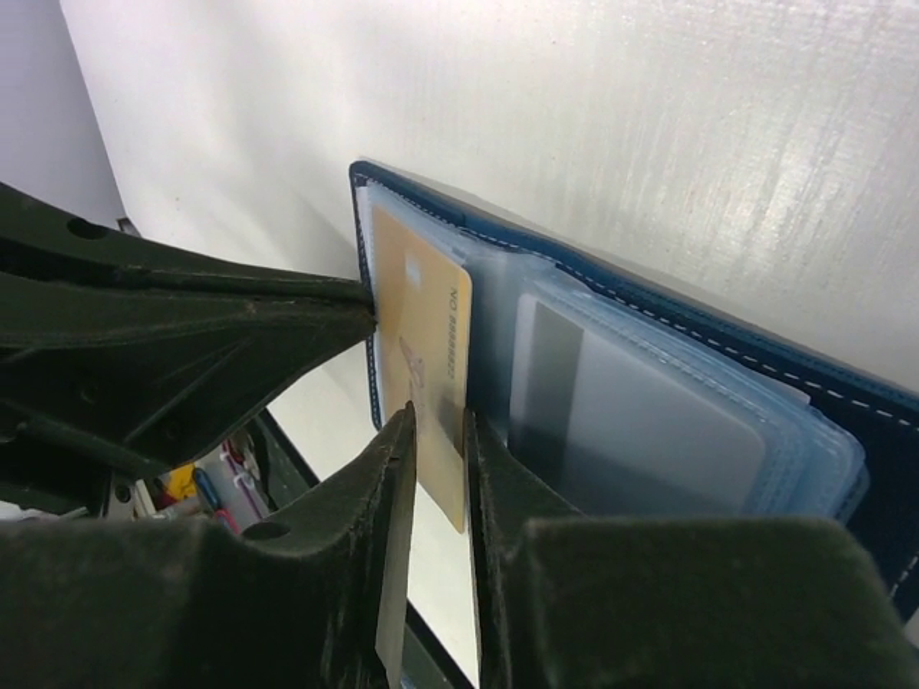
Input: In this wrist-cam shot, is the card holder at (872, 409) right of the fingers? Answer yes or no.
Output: Yes.
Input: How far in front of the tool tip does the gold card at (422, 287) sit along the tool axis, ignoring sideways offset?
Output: 0.9 in.
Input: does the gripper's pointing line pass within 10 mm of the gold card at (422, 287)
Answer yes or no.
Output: No.
